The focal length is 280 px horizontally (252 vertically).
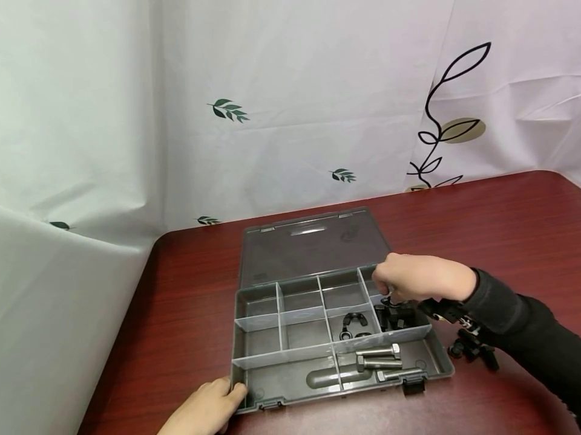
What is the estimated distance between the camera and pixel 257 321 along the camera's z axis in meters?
0.468

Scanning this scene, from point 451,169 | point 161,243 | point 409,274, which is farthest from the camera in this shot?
point 161,243

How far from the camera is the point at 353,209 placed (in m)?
0.657

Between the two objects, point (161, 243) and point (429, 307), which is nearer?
point (429, 307)

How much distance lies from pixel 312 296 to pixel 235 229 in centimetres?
28.3

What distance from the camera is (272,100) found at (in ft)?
1.558

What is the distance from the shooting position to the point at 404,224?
61.4 cm

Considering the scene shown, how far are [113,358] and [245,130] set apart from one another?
500 mm

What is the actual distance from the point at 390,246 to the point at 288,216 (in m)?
0.270

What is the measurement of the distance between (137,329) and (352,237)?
1.769 feet

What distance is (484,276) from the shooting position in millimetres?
283

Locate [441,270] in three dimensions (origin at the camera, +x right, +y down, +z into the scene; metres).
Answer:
(0.168, 0.066, 0.300)

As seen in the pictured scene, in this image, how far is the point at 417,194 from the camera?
2.206 feet

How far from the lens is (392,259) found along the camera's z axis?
348 millimetres

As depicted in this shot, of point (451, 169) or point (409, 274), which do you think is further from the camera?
point (451, 169)

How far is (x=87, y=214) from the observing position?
1.580 ft

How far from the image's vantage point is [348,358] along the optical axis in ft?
1.385

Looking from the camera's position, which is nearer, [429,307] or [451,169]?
[429,307]

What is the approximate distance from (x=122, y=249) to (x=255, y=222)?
11.86 inches

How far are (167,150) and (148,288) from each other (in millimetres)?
322

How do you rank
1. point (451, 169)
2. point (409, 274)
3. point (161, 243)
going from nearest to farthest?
1. point (409, 274)
2. point (451, 169)
3. point (161, 243)

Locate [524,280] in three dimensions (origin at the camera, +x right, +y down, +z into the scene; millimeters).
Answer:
(377, 112, 425)

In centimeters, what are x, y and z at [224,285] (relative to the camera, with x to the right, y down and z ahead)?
(-13.4, 15.4, 57.9)
